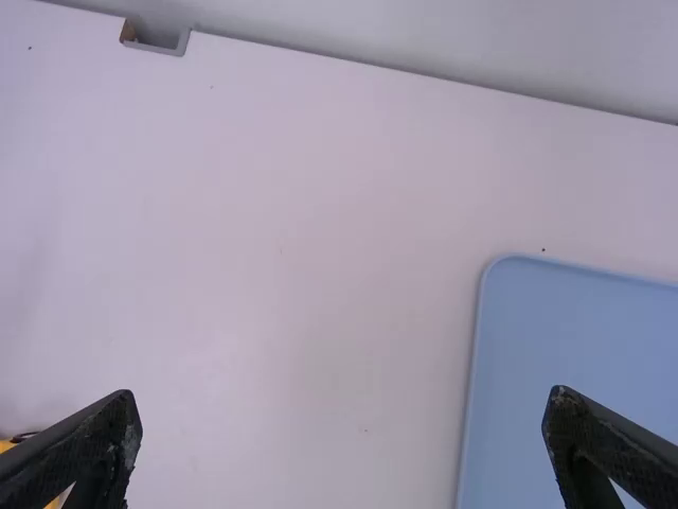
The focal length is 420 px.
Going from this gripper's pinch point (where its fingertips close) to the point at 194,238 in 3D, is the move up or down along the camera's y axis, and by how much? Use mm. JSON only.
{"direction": "up", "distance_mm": 54}

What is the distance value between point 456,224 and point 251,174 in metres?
0.197

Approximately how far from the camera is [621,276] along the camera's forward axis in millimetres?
387

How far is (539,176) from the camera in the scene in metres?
0.409

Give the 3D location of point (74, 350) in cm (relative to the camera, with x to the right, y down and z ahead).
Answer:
(-22.2, 7.6, 34.4)

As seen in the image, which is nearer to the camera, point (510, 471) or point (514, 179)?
point (510, 471)

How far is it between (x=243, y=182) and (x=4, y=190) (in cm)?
20.9

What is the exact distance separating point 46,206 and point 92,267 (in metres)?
0.072

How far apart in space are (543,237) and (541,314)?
7.5 centimetres

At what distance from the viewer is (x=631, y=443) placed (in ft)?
0.219

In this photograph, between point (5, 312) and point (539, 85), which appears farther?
point (539, 85)

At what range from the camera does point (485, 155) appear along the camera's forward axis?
40.9cm

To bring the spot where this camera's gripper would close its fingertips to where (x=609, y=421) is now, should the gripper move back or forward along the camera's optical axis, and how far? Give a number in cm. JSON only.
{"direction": "back", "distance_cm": 2.2}

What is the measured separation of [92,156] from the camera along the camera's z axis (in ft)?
1.240

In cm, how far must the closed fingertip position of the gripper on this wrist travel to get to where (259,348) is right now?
27.3

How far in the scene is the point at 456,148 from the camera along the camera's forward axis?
40.8 cm

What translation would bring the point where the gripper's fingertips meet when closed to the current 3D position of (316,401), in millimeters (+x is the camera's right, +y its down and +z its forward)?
(-21, 85, 255)

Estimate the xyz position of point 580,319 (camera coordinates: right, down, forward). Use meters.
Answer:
(0.220, 0.055, 0.379)

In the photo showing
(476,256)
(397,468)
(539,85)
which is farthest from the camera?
(539,85)

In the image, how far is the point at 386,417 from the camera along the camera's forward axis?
35.2 cm

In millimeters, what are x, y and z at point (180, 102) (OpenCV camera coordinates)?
(-153, -150, 396)

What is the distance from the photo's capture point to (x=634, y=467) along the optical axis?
66 millimetres

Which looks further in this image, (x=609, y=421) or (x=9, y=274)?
(x=9, y=274)

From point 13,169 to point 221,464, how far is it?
319 millimetres

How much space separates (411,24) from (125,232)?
12.83 inches

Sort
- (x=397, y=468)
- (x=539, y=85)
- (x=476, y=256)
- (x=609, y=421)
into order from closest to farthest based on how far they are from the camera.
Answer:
(x=609, y=421) < (x=397, y=468) < (x=476, y=256) < (x=539, y=85)

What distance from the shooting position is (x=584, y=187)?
411mm
